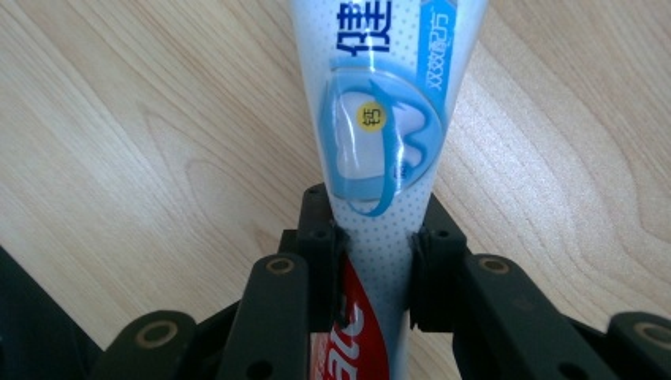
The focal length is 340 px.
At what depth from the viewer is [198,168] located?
5.94 inches

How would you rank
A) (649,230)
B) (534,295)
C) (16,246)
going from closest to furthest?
(534,295)
(649,230)
(16,246)

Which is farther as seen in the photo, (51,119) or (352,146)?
(51,119)

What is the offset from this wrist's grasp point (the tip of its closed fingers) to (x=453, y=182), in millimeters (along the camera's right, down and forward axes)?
(40, -12, 30)

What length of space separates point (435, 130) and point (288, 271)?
42mm

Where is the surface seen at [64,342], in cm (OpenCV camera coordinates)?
(-13.6, 7.7, 17.2)

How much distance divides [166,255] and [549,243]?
16.8cm

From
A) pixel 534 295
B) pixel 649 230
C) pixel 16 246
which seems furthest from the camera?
pixel 16 246

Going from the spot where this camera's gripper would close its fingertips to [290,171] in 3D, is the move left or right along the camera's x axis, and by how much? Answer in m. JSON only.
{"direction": "left", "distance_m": 0.028}

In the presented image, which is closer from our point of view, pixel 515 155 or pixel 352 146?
pixel 352 146

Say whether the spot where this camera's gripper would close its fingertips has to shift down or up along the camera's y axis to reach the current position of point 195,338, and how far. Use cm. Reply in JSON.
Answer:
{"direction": "down", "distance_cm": 1.7}

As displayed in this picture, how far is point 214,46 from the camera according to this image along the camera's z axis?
142 millimetres

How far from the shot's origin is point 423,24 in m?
0.064

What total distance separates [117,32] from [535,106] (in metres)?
0.175

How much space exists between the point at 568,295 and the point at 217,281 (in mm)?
154

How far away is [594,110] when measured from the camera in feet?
0.437

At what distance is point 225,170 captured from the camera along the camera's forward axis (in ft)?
0.492

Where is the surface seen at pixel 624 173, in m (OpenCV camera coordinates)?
(0.116, -0.007, 0.136)

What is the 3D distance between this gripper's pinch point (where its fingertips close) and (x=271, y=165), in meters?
0.054

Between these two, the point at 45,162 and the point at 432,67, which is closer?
the point at 432,67

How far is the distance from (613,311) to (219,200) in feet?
0.576

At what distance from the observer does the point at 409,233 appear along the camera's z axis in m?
0.080

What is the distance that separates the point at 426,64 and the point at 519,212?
10.2 cm

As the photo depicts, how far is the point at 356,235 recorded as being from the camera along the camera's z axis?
0.262 ft

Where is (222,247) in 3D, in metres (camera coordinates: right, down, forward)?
(-0.051, 0.026, 0.156)

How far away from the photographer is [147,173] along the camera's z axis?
0.503 feet

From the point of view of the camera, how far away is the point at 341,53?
6.7 cm
